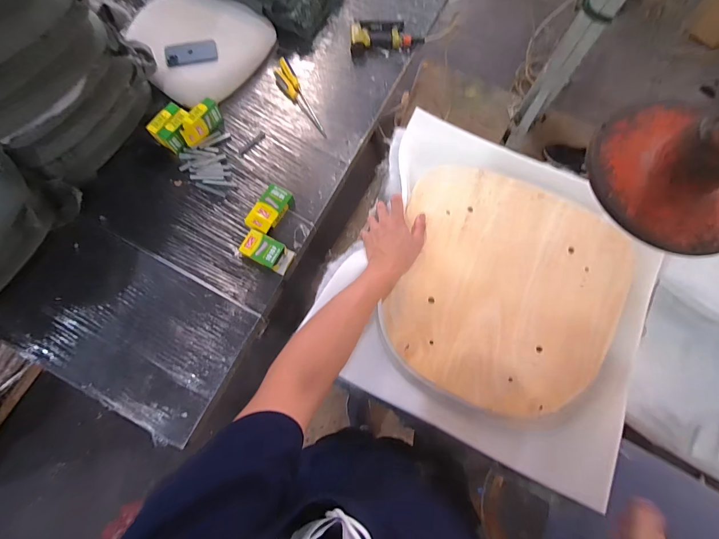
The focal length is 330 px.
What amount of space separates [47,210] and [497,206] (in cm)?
119.5

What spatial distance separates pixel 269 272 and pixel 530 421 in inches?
27.76

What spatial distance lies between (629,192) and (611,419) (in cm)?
45.7

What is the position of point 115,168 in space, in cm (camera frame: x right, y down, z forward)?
(-75.3, -31.3, 100.6)

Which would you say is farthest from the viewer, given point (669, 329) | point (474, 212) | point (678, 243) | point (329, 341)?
point (669, 329)

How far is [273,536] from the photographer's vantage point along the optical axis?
0.236 metres

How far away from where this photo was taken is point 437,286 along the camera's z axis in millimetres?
603

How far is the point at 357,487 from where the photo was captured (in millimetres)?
459

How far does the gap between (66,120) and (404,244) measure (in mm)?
924

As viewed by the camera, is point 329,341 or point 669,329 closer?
point 329,341

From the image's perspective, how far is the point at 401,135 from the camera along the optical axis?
0.698m

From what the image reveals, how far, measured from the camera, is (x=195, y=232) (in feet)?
3.188

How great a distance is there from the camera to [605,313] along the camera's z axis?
1.925ft

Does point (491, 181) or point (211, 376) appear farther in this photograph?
point (211, 376)

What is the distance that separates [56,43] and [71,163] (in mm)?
311

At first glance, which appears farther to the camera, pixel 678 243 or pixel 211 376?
pixel 211 376

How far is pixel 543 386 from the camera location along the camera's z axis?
0.550m

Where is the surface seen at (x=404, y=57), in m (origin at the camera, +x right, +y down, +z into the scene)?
(0.155, -0.742, 1.145)

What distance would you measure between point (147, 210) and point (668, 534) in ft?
5.486

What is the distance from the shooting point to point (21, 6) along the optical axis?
60.8 cm

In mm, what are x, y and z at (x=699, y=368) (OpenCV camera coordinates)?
(1343, 391, 1292)

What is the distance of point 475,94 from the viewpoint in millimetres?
1770

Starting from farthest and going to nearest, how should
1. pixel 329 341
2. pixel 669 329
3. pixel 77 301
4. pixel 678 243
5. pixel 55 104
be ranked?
pixel 669 329 → pixel 77 301 → pixel 55 104 → pixel 329 341 → pixel 678 243
